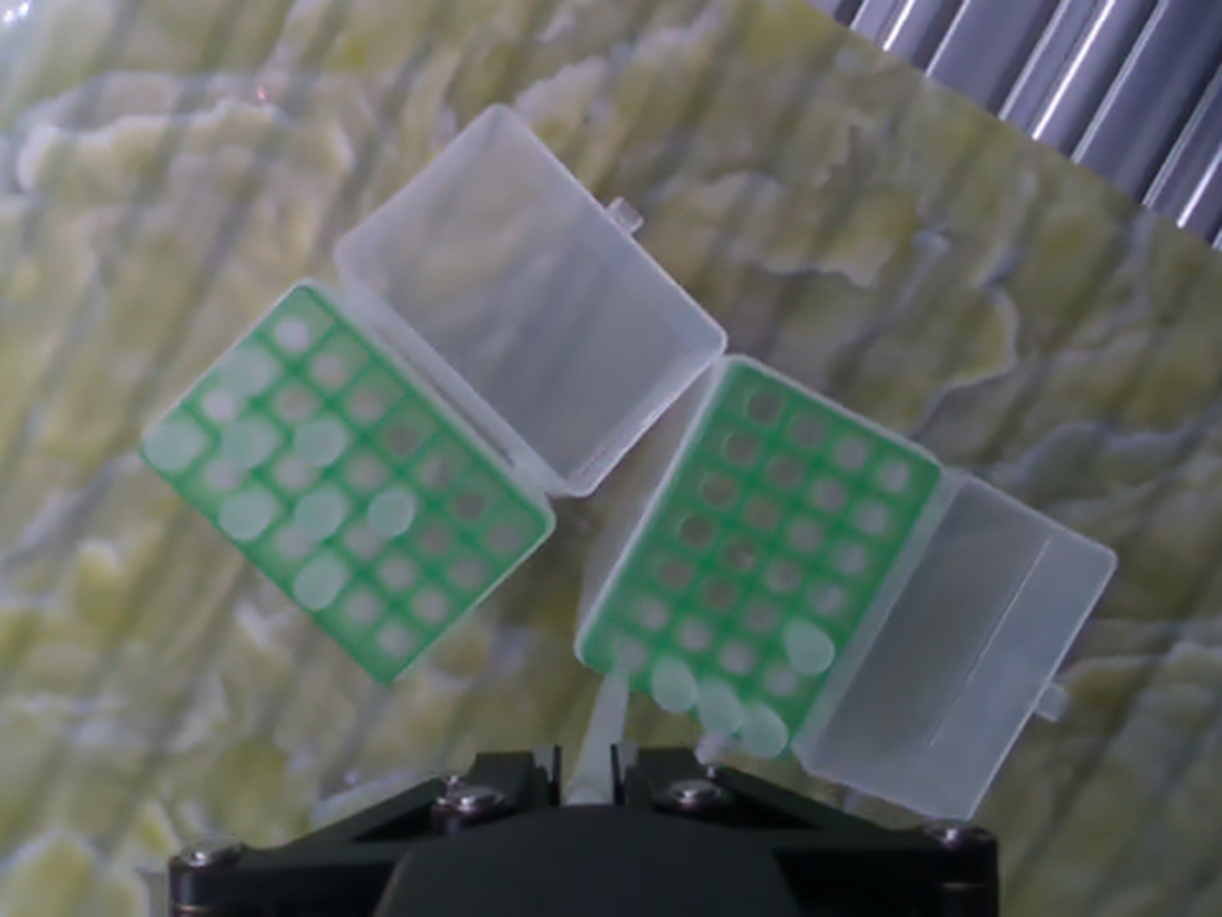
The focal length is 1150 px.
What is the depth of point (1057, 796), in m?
0.568
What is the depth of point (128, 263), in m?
0.522
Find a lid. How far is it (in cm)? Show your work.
Location: (940, 683)
Opposite edges: (887, 798), (1045, 516)
Size in the image = sqrt((1045 - 887)^2 + (798 - 516)^2) = 323 px
Physical size ≈ 13.9 cm
Depth = focal length * physical size / size in the image = 1150 * 13.9 / 323 = 49.5 cm
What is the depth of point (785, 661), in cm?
41.5
